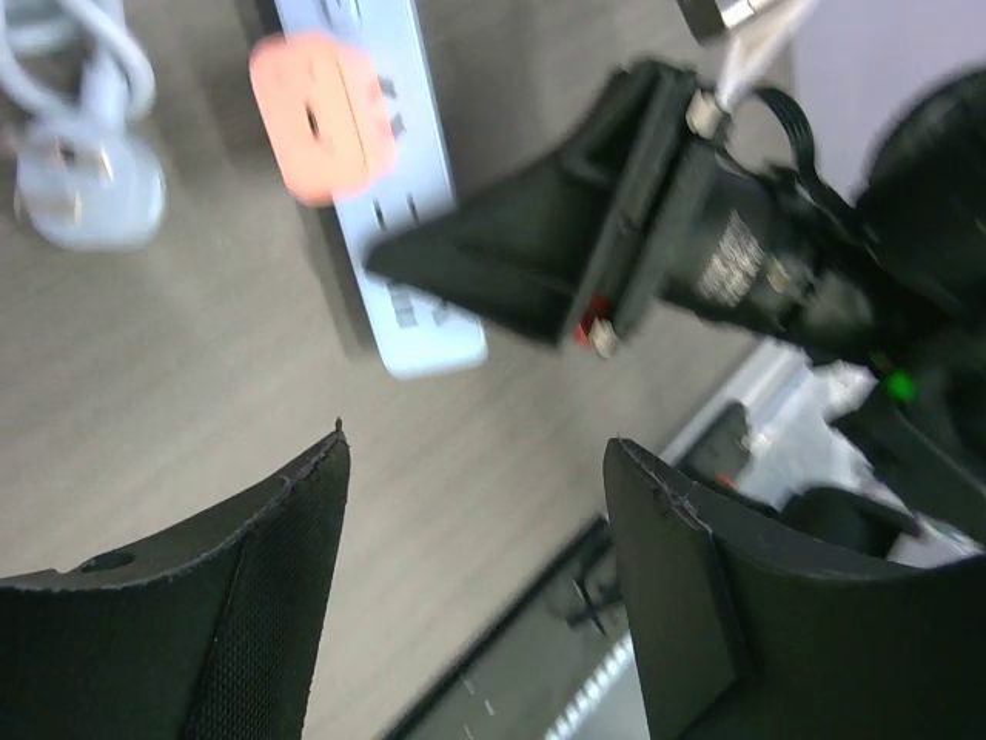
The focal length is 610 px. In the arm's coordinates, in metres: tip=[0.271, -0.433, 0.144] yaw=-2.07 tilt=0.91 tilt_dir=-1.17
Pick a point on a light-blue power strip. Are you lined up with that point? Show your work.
Light-blue power strip: at (425, 338)
Going straight down, the gripper lands at: (287, 367)
Offset right in the image ~ 0.045 m
Offset up in the image ~ 0.012 m
Image right, in the arm's axes = (cos(yaw), sin(yaw)) = (cos(-2.07), sin(-2.07)) = (-0.479, -0.878)
Image up, in the arm's axes = (-sin(yaw), cos(yaw)) = (0.878, -0.479)
Move = offset right * image right + offset up * image up = 0.045 * (-0.479, -0.878) + 0.012 * (0.878, -0.479) = (-0.011, -0.045) m
Goal = tip + move = (0.271, -0.433) + (-0.011, -0.045) = (0.260, -0.478) m
Distance to move = sqrt((-0.011)**2 + (-0.045)**2) = 0.046 m
Lined up (within 0.02 m)? 0.046 >= 0.02, so no
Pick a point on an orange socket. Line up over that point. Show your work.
Orange socket: at (316, 85)
Going straight down, the gripper lands at: (287, 367)
Offset right in the image ~ -0.012 m (measured in the arm's xy plane; from this camera angle, the point appears right of the landing spot)
Offset up in the image ~ 0.093 m
Image right, in the arm's axes = (cos(yaw), sin(yaw)) = (cos(-2.07), sin(-2.07)) = (-0.479, -0.878)
Image up, in the arm's axes = (-sin(yaw), cos(yaw)) = (0.878, -0.479)
Move = offset right * image right + offset up * image up = -0.012 * (-0.479, -0.878) + 0.093 * (0.878, -0.479) = (0.087, -0.034) m
Goal = tip + move = (0.271, -0.433) + (0.087, -0.034) = (0.358, -0.467) m
Distance to move = sqrt(0.087**2 + (-0.034)**2) = 0.093 m
Lined up already (within 0.02 m)? 0.093 >= 0.02, so no
